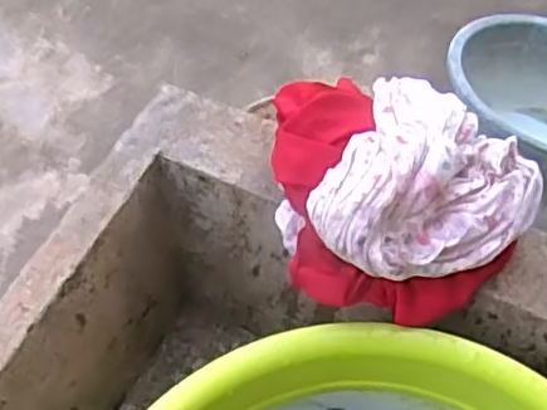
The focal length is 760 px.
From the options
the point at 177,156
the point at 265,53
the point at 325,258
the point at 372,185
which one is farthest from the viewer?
the point at 265,53

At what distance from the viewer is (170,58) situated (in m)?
2.016

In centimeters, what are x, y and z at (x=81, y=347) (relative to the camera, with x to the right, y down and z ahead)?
(-17.2, 12.8, 68.8)

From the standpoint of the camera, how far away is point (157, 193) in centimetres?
72.3

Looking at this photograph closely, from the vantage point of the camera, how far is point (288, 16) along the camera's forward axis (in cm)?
204.4

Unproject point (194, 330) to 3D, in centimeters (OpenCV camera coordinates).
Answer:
(-8.6, 13.7, 83.4)

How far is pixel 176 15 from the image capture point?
6.974 feet

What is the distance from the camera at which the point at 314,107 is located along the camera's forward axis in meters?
0.592

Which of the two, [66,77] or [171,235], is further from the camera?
[66,77]

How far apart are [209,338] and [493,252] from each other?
0.371 metres

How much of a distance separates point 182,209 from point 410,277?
10.42 inches

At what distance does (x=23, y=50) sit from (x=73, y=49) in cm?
13.5

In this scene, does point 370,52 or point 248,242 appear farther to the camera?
point 370,52

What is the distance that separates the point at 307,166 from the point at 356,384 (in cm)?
18.4

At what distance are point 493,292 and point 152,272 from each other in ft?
1.092

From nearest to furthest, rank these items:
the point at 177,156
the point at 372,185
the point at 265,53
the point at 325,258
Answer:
the point at 372,185 < the point at 325,258 < the point at 177,156 < the point at 265,53

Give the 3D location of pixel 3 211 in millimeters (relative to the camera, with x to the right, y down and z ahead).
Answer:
(-614, 16, 1754)

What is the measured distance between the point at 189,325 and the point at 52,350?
208 mm

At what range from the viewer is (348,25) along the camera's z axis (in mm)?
2016

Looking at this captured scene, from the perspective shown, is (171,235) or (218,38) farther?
(218,38)

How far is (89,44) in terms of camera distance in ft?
6.916

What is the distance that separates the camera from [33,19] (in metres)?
2.186

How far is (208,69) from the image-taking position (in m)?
1.973
